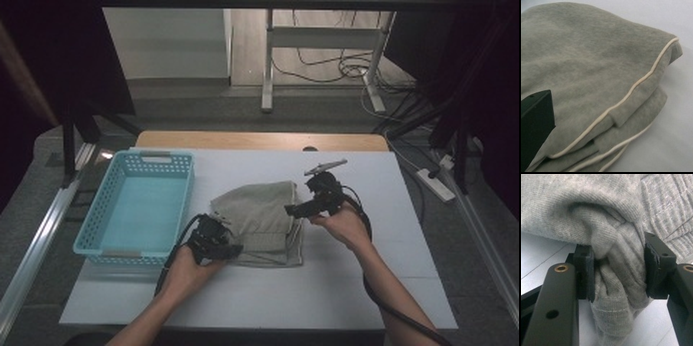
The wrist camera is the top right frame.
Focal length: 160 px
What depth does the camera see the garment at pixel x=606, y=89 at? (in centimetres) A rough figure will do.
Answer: 15 centimetres, roughly.
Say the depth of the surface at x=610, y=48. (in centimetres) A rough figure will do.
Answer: Estimated at 16 centimetres.
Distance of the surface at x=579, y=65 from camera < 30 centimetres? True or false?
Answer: True
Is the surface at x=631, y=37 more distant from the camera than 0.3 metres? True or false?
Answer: False
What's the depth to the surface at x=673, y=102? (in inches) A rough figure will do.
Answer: Roughly 6 inches from the viewpoint.
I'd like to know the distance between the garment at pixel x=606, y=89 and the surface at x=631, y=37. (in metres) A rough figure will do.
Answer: ~0.06 metres
